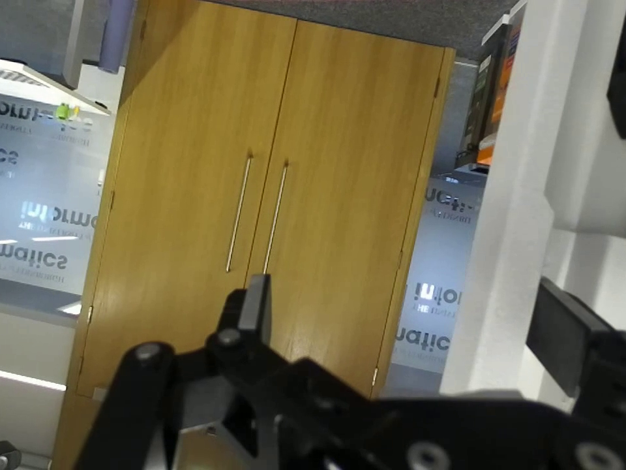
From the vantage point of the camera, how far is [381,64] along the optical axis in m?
2.507

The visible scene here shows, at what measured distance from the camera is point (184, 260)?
250.7cm

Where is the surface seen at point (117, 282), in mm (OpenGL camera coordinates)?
(-1114, -274, -2518)

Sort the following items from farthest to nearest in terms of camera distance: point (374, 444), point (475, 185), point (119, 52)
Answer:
point (475, 185), point (119, 52), point (374, 444)

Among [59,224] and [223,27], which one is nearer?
[223,27]

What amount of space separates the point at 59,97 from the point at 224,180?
968 millimetres

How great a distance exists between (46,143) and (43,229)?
0.550m

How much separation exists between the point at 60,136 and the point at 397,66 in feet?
6.965

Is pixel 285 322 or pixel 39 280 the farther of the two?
pixel 39 280

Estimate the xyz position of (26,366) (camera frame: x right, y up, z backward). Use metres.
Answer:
(-1.815, -0.833, -2.782)

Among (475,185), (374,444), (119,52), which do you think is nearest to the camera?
(374,444)

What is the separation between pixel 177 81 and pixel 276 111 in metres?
0.588

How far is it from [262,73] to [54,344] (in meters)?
2.109

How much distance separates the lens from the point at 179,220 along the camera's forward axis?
8.228 ft

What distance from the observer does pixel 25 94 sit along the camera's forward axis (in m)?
2.464

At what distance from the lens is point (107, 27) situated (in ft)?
7.850

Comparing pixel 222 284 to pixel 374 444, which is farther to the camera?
pixel 222 284

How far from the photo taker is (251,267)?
2516 millimetres

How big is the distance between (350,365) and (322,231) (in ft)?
2.542

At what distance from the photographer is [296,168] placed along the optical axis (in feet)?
8.219

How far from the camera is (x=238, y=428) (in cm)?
11.0

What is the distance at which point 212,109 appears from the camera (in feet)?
8.217

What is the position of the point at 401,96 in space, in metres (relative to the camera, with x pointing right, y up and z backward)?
(0.493, 0.776, -2.510)
